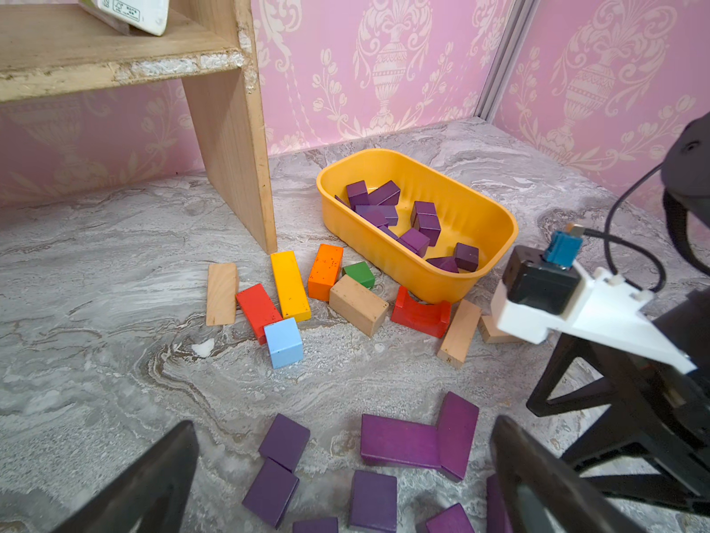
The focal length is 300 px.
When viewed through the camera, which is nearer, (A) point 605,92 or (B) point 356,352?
(B) point 356,352

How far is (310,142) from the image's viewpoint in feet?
1.992

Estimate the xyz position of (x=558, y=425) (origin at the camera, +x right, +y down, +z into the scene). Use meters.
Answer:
(0.187, 0.137, 0.285)

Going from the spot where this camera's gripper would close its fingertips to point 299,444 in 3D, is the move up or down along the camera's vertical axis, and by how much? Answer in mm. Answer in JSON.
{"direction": "down", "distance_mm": 82}

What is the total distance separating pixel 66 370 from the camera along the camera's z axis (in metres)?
0.266

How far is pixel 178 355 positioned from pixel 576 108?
837mm

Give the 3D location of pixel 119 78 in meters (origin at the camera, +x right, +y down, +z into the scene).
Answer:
(-0.157, -0.117, 0.191)

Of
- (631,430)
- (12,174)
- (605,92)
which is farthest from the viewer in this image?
(605,92)

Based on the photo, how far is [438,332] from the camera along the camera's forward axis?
0.324 metres

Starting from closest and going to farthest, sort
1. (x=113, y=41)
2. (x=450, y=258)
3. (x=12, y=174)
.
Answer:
(x=113, y=41) < (x=450, y=258) < (x=12, y=174)

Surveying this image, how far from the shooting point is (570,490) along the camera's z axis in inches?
2.65

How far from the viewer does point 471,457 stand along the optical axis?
0.855 feet

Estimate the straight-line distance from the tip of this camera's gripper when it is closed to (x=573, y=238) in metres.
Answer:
0.157

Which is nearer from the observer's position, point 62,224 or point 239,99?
point 239,99

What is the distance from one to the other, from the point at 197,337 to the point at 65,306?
0.487 feet

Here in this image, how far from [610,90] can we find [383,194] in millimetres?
514

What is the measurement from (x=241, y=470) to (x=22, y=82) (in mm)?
279

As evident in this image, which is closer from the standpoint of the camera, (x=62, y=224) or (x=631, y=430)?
(x=631, y=430)

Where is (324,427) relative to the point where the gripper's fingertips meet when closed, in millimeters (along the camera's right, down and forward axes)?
(-24, 81, 165)

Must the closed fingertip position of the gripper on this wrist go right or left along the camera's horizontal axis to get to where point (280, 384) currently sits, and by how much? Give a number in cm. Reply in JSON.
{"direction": "left", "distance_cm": 6.8}

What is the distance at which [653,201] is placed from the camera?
0.587 meters

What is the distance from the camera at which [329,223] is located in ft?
1.328

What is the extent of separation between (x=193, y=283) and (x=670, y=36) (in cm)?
82.2

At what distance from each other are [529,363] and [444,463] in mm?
146

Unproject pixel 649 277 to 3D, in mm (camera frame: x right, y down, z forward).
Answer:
(410, 13, 430)

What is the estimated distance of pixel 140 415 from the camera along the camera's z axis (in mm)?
250

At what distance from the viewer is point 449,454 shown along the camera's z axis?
0.808 ft
